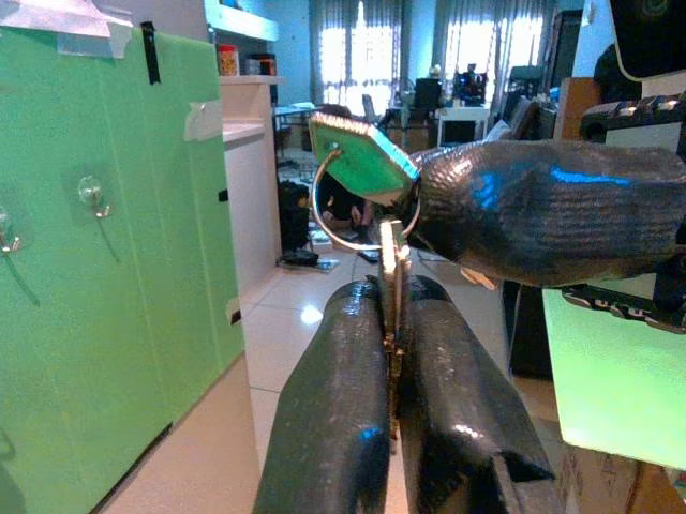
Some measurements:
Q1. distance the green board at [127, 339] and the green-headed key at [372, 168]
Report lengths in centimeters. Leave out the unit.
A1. 41.7

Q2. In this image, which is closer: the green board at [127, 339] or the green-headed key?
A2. green-headed key

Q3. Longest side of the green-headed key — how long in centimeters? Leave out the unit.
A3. 2.1

